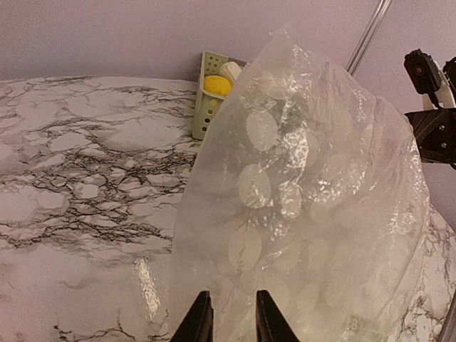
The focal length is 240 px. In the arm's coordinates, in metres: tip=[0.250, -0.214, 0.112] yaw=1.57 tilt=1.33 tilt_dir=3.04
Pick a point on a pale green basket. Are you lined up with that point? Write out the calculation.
Pale green basket: at (208, 105)
Going straight down, the gripper lands at: (187, 341)
Offset right in the image ≈ -0.020 m, ignoring height (the point only appears right of the landing spot because of the viewpoint)
Offset up in the image ≈ 0.275 m
Image right, in the arm's axes = (cos(yaw), sin(yaw)) = (cos(1.57), sin(1.57)) = (0.001, 1.000)
Image up, in the arm's axes = (-sin(yaw), cos(yaw)) = (-1.000, 0.001)
Move = offset right · image right + offset up · image up = -0.020 · (0.001, 1.000) + 0.275 · (-1.000, 0.001) = (-0.275, -0.020) m
Target = tip + move = (0.250, -0.214) + (-0.275, -0.020) = (-0.025, -0.234) m
Distance to move = √((-0.275)² + (-0.020)²) = 0.276 m
Lined up (within 0.02 m)? 0.276 ≥ 0.02, so no
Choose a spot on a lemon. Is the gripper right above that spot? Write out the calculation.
Lemon: at (216, 85)
Going straight down, the gripper lands at: (187, 341)
Offset right in the image ≈ -0.012 m, ignoring height (the point only appears right of the landing spot because of the viewpoint)
Offset up in the image ≈ 0.400 m
Image right, in the arm's axes = (cos(yaw), sin(yaw)) = (cos(1.57), sin(1.57)) = (0.001, 1.000)
Image up, in the arm's axes = (-sin(yaw), cos(yaw)) = (-1.000, 0.001)
Move = offset right · image right + offset up · image up = -0.012 · (0.001, 1.000) + 0.400 · (-1.000, 0.001) = (-0.400, -0.012) m
Target = tip + move = (0.250, -0.214) + (-0.400, -0.012) = (-0.150, -0.226) m
Distance to move = √((-0.400)² + (-0.012)²) = 0.400 m
Lined up (within 0.02 m)? 0.400 ≥ 0.02, so no
